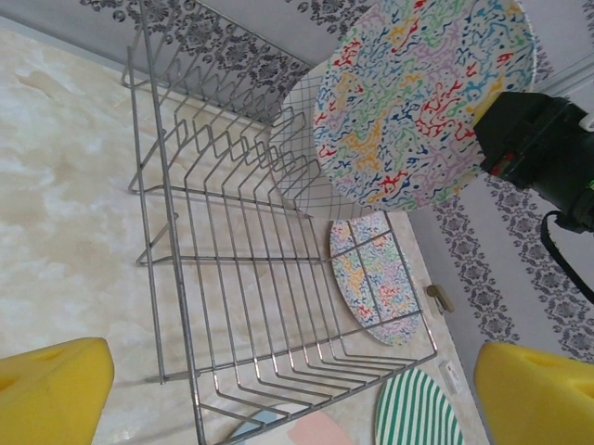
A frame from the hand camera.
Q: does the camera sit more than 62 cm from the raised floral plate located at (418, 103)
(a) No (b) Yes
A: a
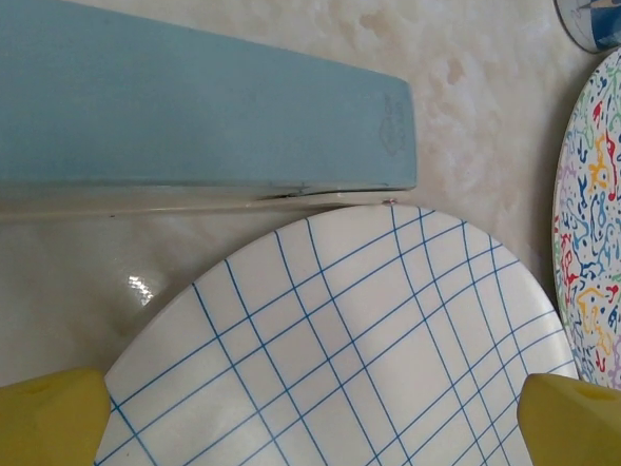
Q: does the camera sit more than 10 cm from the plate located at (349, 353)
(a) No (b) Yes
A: b
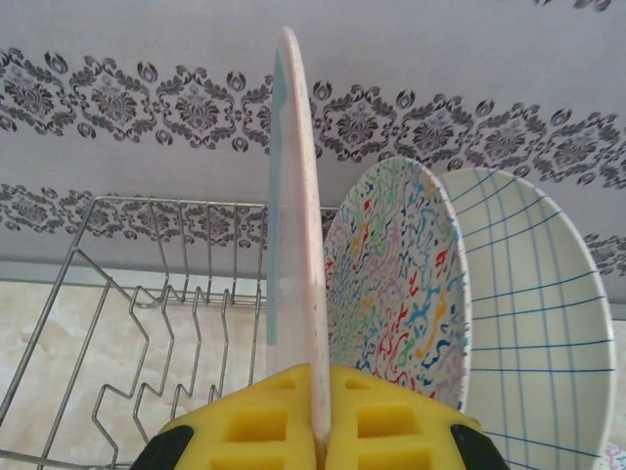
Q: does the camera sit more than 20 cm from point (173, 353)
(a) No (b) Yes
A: b
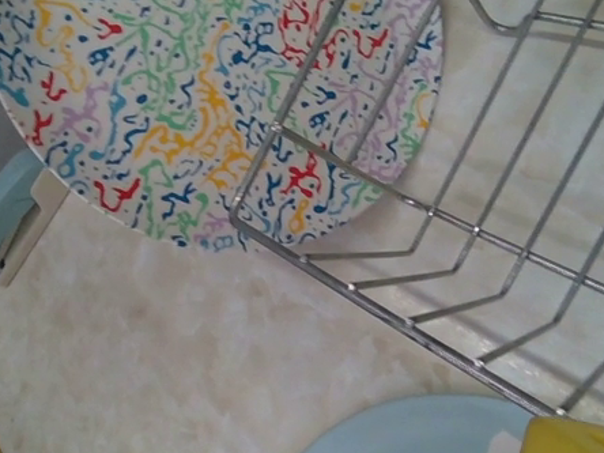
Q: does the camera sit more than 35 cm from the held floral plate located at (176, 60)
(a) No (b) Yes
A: a
